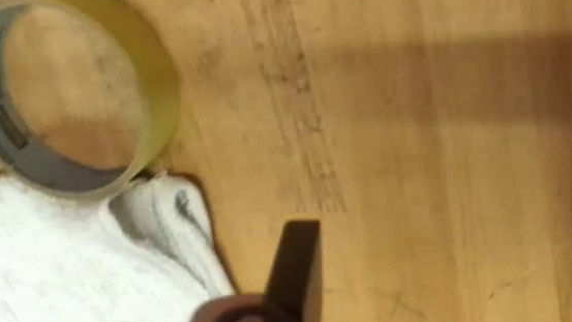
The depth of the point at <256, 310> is 11.9 cm.
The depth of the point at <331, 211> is 30.7 cm.
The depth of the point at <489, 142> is 27.1 cm.
